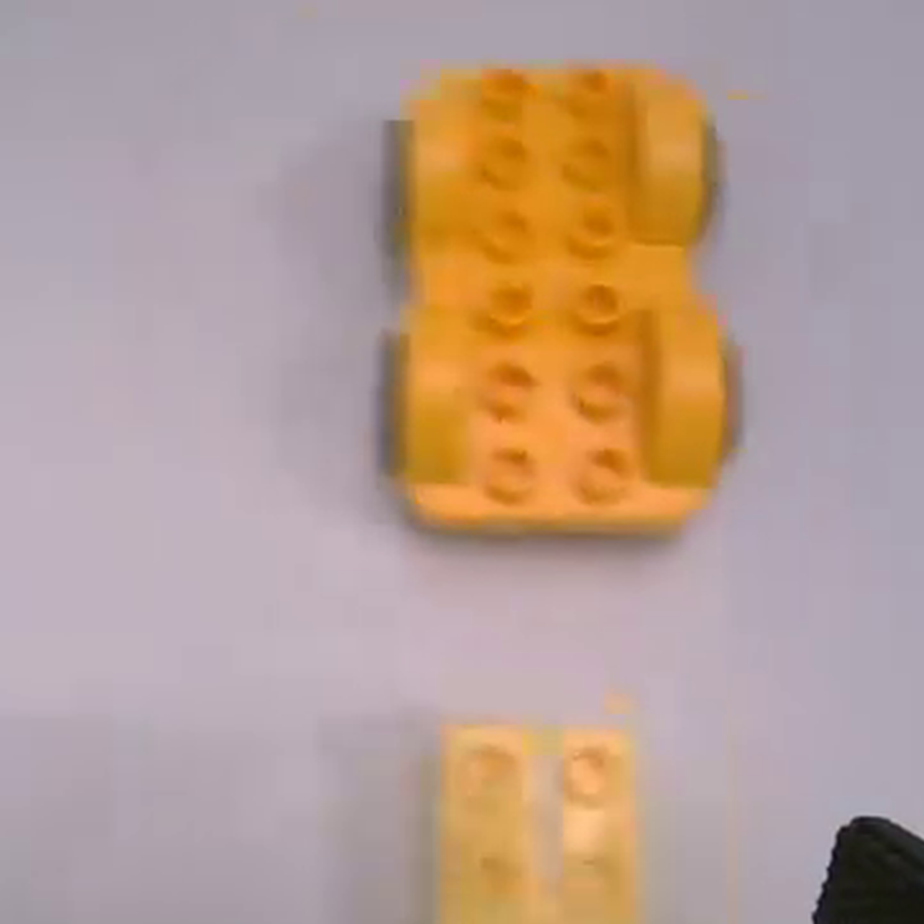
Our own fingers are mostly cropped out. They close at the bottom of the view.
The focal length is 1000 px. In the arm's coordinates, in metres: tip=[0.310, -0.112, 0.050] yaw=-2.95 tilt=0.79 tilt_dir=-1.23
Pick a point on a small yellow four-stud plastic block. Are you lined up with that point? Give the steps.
Small yellow four-stud plastic block: pixel (536, 822)
Spot straight below the gripper: (418, 867)
Gap right in the picture ≈ 0.020 m
Gap up in the picture ≈ 0.007 m
Picture right, in the arm's axes = (cos(yaw), sin(yaw)) = (cos(-2.95), sin(-2.95)) = (-0.982, -0.190)
Picture up, in the arm's axes = (-sin(yaw), cos(yaw)) = (0.190, -0.982)
Move = gap right × picture right + gap up × picture up = 0.020 × (-0.982, -0.190) + 0.007 × (0.190, -0.982) = (-0.018, -0.011) m
Goal = tip + move = (0.310, -0.112) + (-0.018, -0.011) = (0.292, -0.123) m
Distance to move = √((-0.018)² + (-0.011)²) = 0.021 m
Lined up (within 0.02 m)? 0.021 ≥ 0.02, so no
